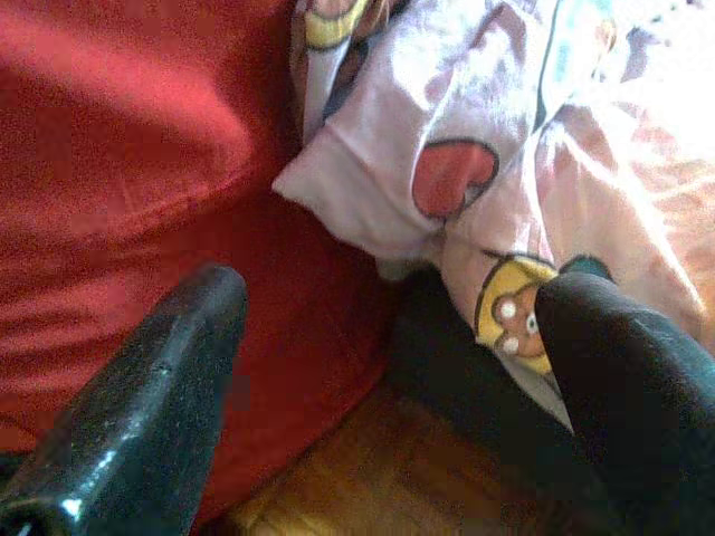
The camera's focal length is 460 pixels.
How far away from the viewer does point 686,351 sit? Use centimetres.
6.6 cm
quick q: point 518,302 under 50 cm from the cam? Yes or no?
yes
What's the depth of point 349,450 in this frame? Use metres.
0.594 m
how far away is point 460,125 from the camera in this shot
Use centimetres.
26.3 cm
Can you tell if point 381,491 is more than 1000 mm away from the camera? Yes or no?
no
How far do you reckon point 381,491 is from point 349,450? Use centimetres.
6.5 cm
